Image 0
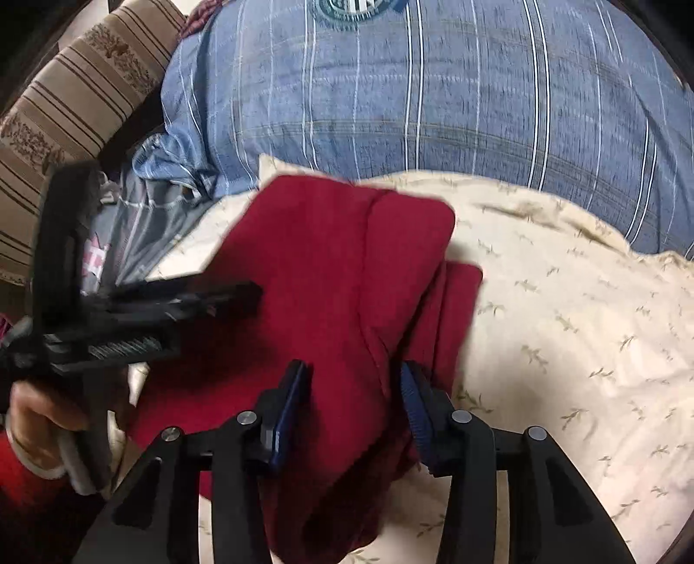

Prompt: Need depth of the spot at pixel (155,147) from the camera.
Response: ~39.5 centimetres

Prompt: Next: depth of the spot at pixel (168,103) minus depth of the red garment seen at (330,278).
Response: ~18.2 centimetres

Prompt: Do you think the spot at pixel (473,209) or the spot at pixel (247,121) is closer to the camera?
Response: the spot at pixel (473,209)

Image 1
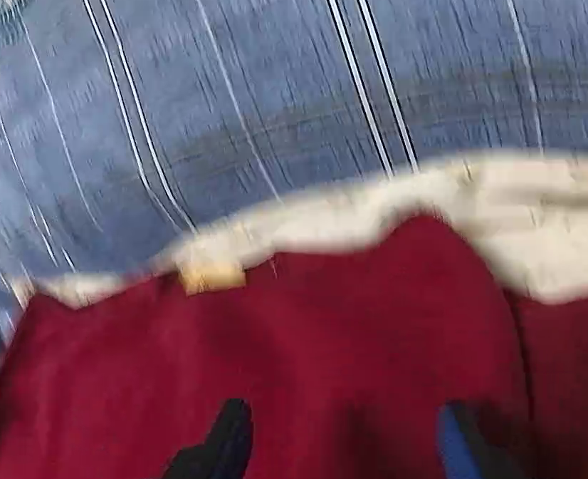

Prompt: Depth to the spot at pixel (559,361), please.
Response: ~13.5 centimetres

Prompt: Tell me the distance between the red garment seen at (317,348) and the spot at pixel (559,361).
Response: ~10.2 centimetres

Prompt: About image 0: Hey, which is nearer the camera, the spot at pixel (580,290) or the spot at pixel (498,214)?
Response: the spot at pixel (580,290)

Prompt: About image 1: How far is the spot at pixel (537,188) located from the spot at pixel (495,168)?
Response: ~2.6 centimetres

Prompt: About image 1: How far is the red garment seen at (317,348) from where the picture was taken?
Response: ~18.7 centimetres

